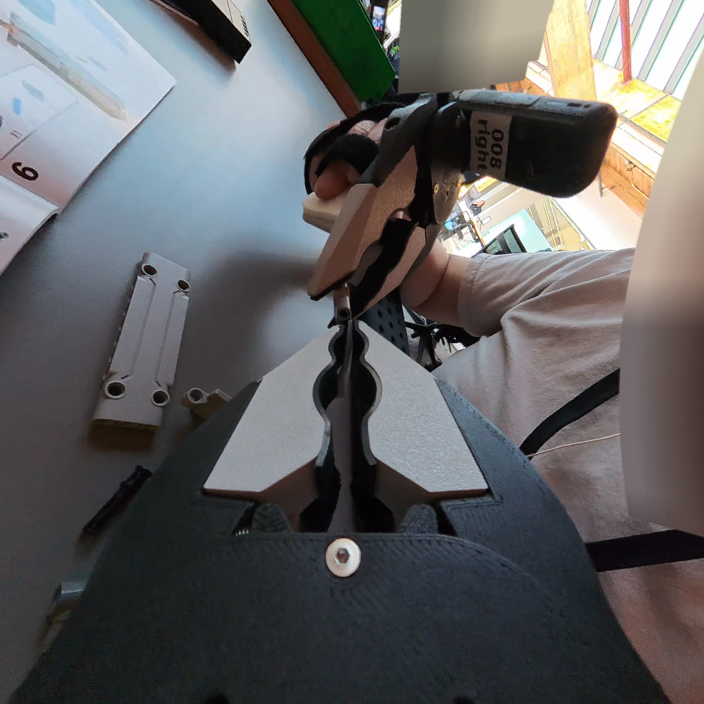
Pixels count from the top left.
Using depth, how far is the point at column 428, row 401 from the grey desk at column 228, row 190?
Answer: About 24 centimetres
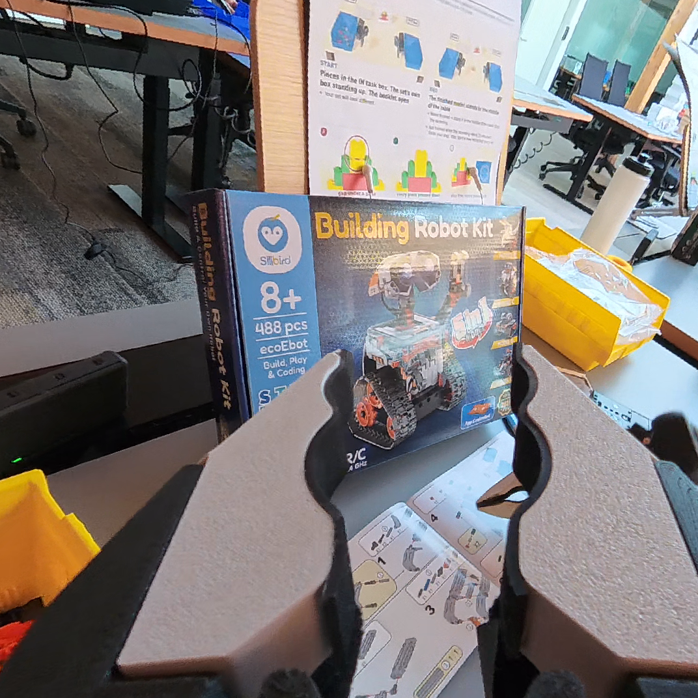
Using depth, how far is the upright blue robot kit box at column 338, row 288 from the open instruction booklet at column 419, row 552?
Answer: About 22 centimetres
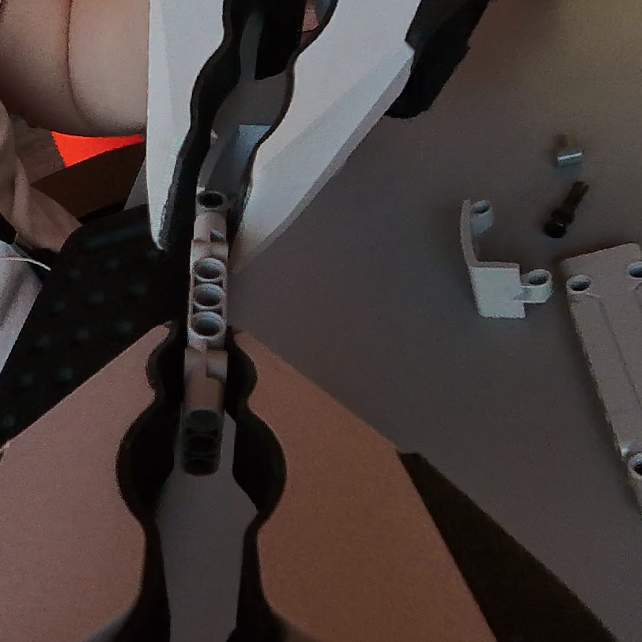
Using depth, how far is the black pin at column 564, row 208 from the short grey beam at column 208, row 292?
Answer: About 16 centimetres
